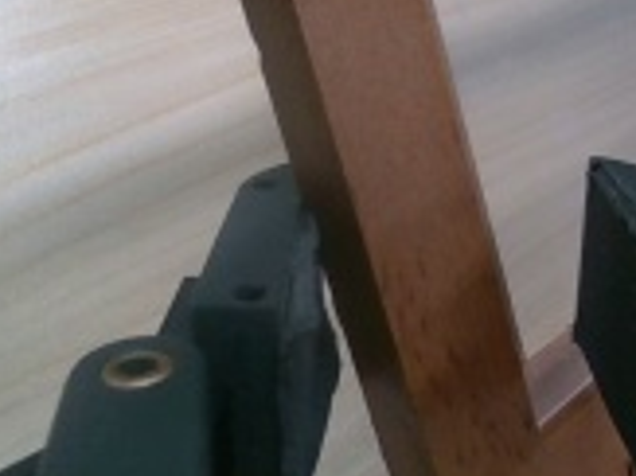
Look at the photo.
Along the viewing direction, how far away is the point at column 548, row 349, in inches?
Relative to the camera, the point at column 548, row 349 sits at a depth of 3.9 in.
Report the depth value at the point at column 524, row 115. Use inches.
The camera sees the point at column 524, row 115 at a depth of 4.0 in.
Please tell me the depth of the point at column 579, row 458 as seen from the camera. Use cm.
The estimated depth of the point at column 579, row 458 from the camera is 9.7 cm.
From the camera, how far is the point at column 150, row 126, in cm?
The point at column 150, row 126 lies at roughly 19.8 cm from the camera.
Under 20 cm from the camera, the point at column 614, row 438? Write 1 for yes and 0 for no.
1
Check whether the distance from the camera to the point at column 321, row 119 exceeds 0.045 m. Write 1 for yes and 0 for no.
1
